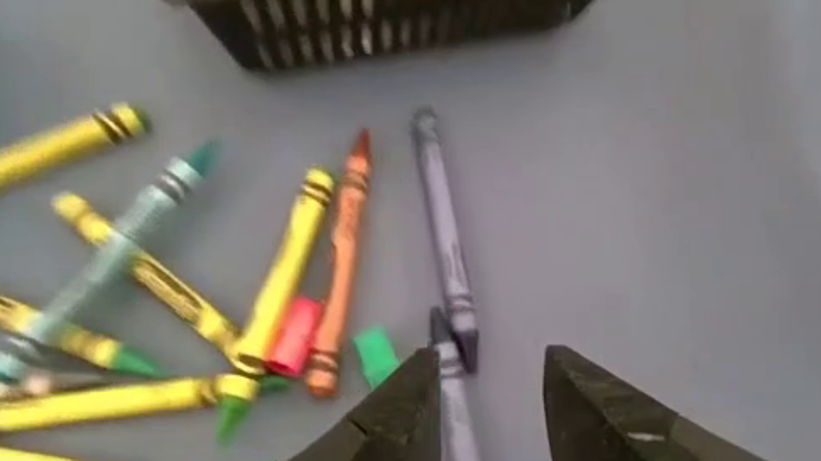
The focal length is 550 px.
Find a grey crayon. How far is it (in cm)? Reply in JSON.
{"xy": [424, 127], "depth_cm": 19.4}
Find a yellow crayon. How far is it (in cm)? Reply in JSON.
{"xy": [97, 130], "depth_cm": 17.8}
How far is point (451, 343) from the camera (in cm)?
17.6
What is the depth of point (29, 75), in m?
0.188
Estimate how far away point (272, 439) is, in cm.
16.4
